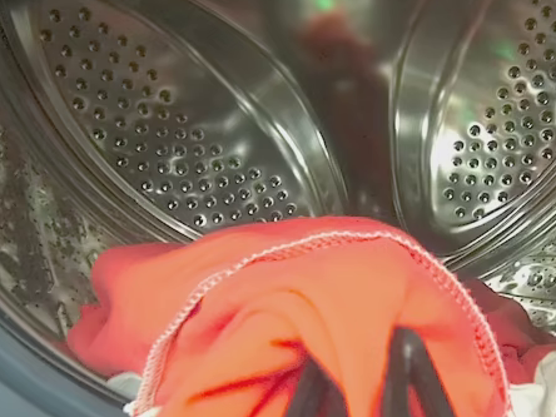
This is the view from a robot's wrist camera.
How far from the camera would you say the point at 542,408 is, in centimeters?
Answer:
21.8
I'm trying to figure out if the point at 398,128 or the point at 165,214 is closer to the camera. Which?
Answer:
point at 398,128
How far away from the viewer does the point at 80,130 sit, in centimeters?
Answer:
54.8
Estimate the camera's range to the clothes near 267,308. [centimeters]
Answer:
9.8
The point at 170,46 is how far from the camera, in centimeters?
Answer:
50.3
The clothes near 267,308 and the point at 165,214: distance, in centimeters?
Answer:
48.0
